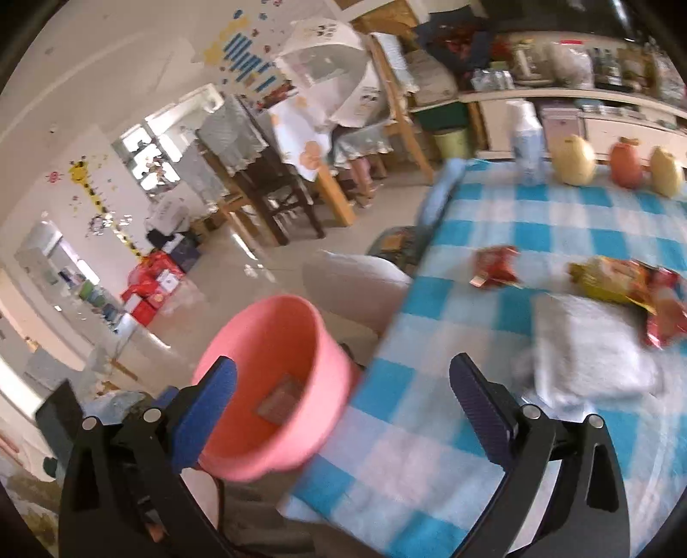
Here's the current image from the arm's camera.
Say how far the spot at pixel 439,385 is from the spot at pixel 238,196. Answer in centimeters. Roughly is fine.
166 cm
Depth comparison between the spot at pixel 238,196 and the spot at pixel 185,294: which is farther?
the spot at pixel 185,294
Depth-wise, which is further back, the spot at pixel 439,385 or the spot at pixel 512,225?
the spot at pixel 512,225
